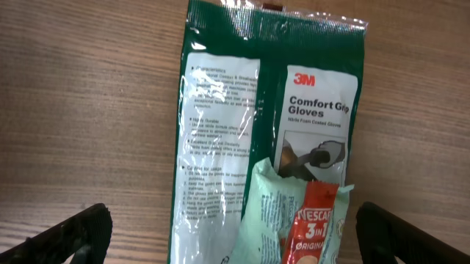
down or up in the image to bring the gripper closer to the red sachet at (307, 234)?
down
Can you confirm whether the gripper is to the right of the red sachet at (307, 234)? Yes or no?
no
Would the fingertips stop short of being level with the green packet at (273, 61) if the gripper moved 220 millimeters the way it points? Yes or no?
no
